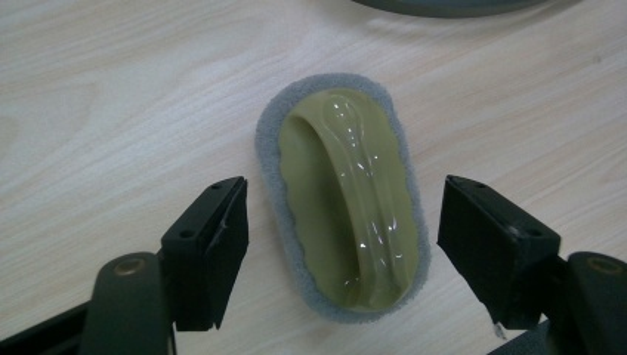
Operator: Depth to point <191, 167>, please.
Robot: 179 mm
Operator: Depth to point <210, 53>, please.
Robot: 176 mm
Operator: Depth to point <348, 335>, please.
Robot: 201 mm
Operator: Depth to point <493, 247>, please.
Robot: 76 mm
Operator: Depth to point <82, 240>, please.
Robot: 173 mm
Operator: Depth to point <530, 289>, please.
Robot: 70 mm
